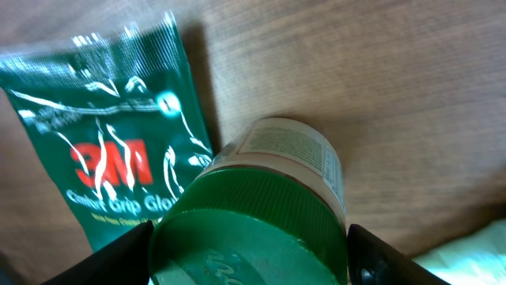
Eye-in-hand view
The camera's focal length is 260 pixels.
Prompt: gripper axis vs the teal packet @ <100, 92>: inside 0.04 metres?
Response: No.

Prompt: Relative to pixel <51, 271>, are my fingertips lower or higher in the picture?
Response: Higher.

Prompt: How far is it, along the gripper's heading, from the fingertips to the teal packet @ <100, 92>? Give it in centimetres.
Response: Around 7.7 centimetres.

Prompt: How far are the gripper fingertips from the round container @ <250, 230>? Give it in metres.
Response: Around 0.029 metres.

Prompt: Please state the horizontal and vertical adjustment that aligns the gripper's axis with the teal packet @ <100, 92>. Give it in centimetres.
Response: Left: 8.9 centimetres, up: 3.5 centimetres.

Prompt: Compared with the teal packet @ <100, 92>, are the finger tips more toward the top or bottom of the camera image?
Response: Bottom.

